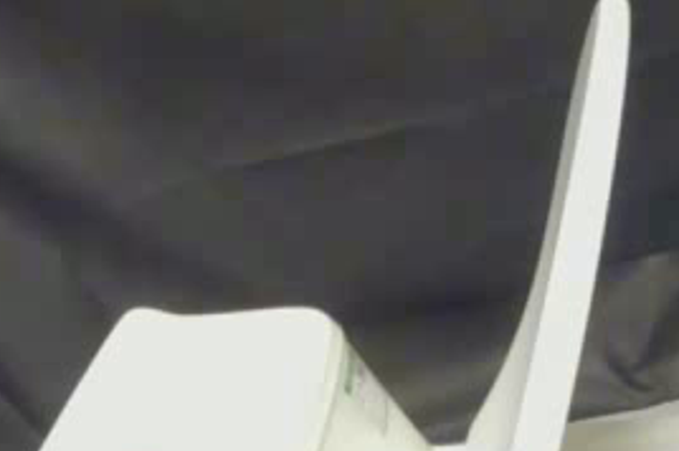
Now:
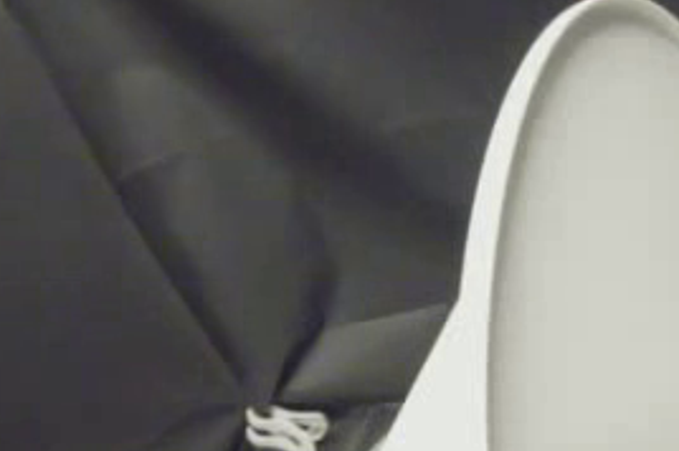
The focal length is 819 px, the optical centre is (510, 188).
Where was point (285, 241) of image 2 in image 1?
[67, 312]
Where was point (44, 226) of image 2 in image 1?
out of view
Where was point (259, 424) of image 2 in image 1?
out of view
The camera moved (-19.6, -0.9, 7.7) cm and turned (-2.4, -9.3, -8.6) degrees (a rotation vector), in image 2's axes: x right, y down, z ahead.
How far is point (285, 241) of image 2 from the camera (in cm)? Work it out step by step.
In image 1: (67, 312)
Lens distortion: too large to triangulate
Depth by eye ≈ 118.3 cm
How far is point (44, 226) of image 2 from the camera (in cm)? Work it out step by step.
In image 1: out of view, so can't triangulate
Depth by eye ≈ 92.5 cm
